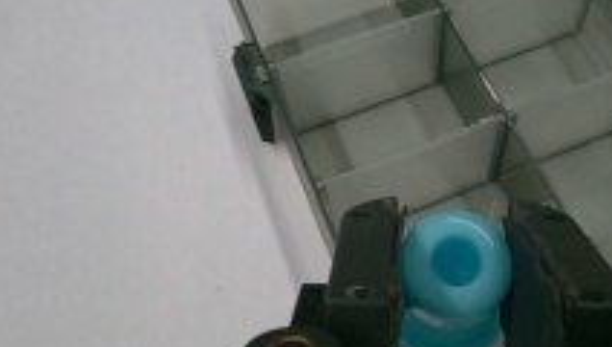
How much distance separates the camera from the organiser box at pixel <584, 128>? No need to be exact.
22 centimetres

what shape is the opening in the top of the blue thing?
it's round.

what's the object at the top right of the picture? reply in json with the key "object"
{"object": "clear plastic box with compartments"}

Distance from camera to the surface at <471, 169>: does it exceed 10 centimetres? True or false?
true

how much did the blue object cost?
i can't tell its price from a photo.

